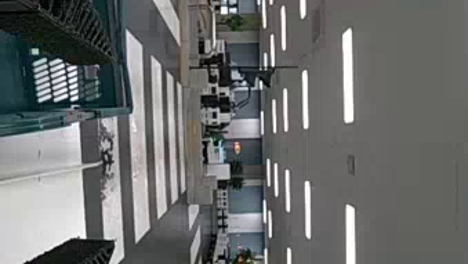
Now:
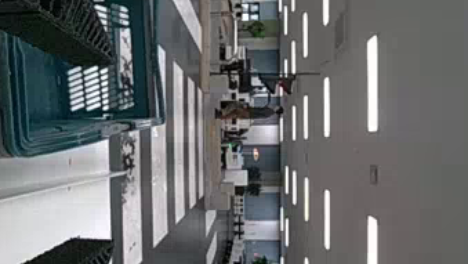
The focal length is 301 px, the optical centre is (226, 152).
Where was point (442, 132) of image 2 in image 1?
[412, 121]
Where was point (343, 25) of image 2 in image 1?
[319, 20]
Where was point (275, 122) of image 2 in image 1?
[255, 115]
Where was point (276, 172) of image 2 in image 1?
[258, 165]
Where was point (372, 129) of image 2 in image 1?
[348, 120]
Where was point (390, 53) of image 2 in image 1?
[363, 45]
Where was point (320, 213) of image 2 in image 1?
[301, 204]
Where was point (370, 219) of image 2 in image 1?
[348, 207]
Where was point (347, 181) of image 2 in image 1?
[326, 172]
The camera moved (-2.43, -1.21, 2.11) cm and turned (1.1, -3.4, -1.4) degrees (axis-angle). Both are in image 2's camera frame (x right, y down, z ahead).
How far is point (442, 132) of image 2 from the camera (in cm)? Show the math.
Match in image 1: (412, 121)
Lens distortion: small
Without the rotation = (412, 121) rotated by (-1.1, 3.4, 1.4) degrees = (438, 131)
Disparity in x = 438 − 442 = -4 px, too small to triangulate
Estimated depth ≈ 257.6 cm
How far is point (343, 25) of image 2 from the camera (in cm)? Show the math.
Match in image 1: (319, 20)
Lens distortion: small
Without the rotation = (319, 20) rotated by (-1.1, 3.4, 1.4) degrees = (341, 27)
Disparity in x = 341 − 343 = -2 px, too small to triangulate
Estimated depth ≈ 524.3 cm
